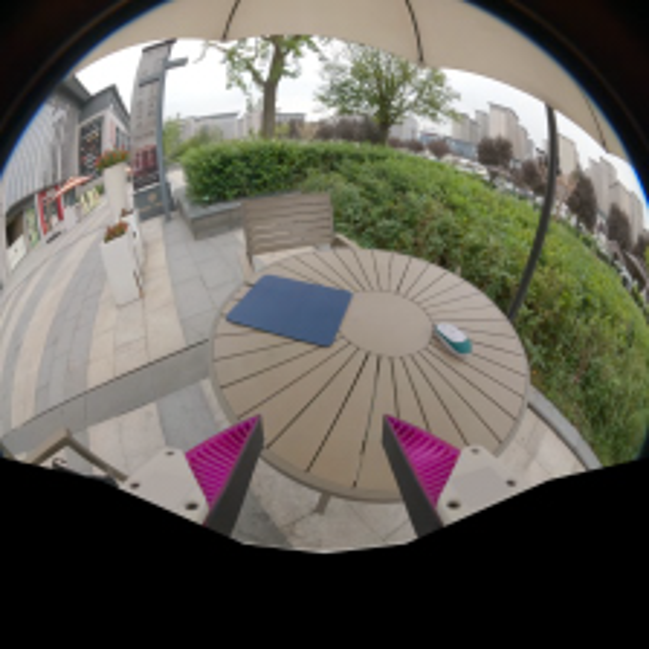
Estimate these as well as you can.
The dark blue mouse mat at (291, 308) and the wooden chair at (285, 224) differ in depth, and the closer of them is the dark blue mouse mat.
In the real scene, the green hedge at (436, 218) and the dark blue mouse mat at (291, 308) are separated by 1.87 m, point to point.
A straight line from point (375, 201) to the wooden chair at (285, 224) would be 1.73 m long.
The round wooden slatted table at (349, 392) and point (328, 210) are 1.10 m apart.
